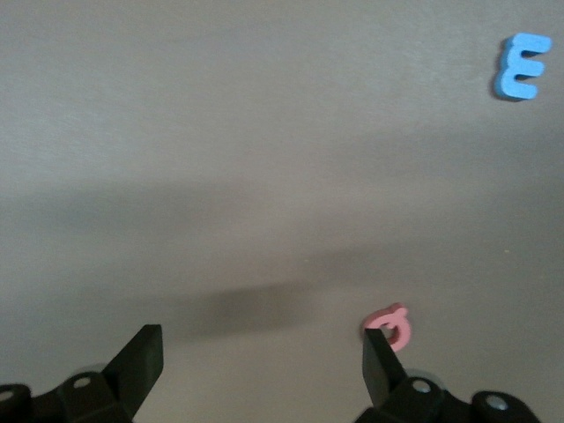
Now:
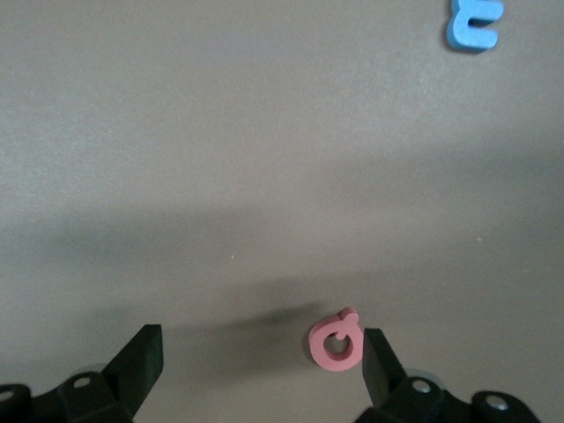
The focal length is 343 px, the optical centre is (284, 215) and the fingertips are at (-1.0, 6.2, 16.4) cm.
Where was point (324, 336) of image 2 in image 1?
[378, 325]
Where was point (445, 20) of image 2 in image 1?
[494, 73]
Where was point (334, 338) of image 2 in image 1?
[385, 327]
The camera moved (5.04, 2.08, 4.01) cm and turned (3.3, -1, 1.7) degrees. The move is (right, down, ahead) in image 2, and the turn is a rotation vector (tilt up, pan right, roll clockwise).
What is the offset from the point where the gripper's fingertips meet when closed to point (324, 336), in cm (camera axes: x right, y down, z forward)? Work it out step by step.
Same point in image 1: (378, 325)
Lens distortion: small
Corrected for the turn = (378, 325) rotated by (-3.3, 1, -1.7) degrees = (390, 345)
Disparity in x = 390 - 324 = 66 px
Pixels from centre = 390 - 284 = 106 px
Depth = (focal length · move right - pixels from centre · move ahead) / disparity = (343 · 5.04 - 106 · 4.01) / 66 = (1728.72 - 425.06) / 66 = 1303.66 / 66 = 19.8 cm
Right of the camera = (x - centre x) · depth / focal length = (324 - 284) · 19.8 / 343 = 2.3 cm
Down from the camera = (y - centre y) · depth / focal length = (336 - 215) · 19.8 / 343 = 7.0 cm
From the fingertips = (right, down, depth) - fingertips = (2.3, 7.0, 19.8) - (-1.0, 6.2, 16.4) = (3.3, 0.8, 3.4) cm
If I closed now, would that point be between the fingertips? no
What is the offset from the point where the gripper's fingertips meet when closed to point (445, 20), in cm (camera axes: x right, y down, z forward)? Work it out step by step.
Same point in image 1: (494, 73)
Lens distortion: small
Corrected for the turn = (494, 73) rotated by (-3.3, 1, -1.7) degrees = (494, 88)
Disparity in y = 88 - 20 = 68 px
Pixels from centre = 88 - 215 = -127 px
Depth = (focal length · move down - pixels from centre · move ahead) / disparity = (343 · 2.08 - (-127) · 4.01) / 68 = (713.44 - (-509.27)) / 68 = 1222.71 / 68 = 18.0 cm
Right of the camera ≈ 8.5 cm
Down from the camera ≈ -10.4 cm
From the fingertips = (right, down, depth) - fingertips = (8.5, -10.4, 18.0) - (-1.0, 6.2, 16.4) = (9.5, -16.6, 1.6) cm
If I closed now, would that point be between the fingertips? no
